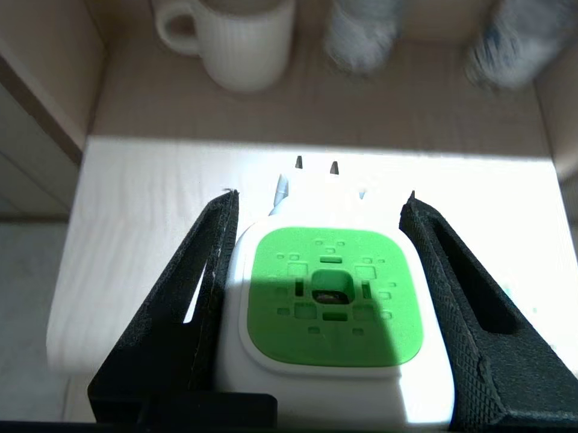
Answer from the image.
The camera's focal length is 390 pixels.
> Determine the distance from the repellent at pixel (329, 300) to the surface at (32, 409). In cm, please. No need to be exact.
Around 124 centimetres.
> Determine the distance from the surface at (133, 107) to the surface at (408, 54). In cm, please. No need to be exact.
Around 30 centimetres.
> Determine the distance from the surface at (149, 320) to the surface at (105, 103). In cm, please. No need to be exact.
Around 37 centimetres.
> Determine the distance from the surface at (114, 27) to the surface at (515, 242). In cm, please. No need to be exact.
Around 46 centimetres.
